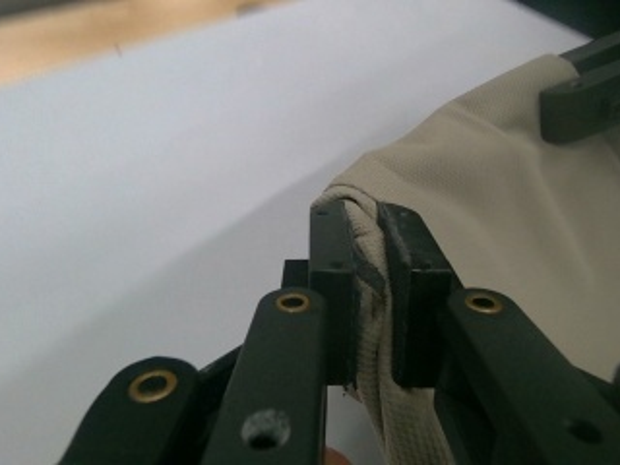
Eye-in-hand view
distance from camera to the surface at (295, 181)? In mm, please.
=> The camera is 228 mm from the surface at (295, 181).
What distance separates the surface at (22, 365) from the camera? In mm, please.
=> Its depth is about 149 mm.
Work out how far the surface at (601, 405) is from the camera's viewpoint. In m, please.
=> Somewhere near 0.051 m.
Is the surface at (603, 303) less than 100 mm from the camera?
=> nope
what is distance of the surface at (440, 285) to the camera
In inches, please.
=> Around 3.1 in.
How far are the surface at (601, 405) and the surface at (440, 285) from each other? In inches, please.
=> That's roughly 1.2 in.
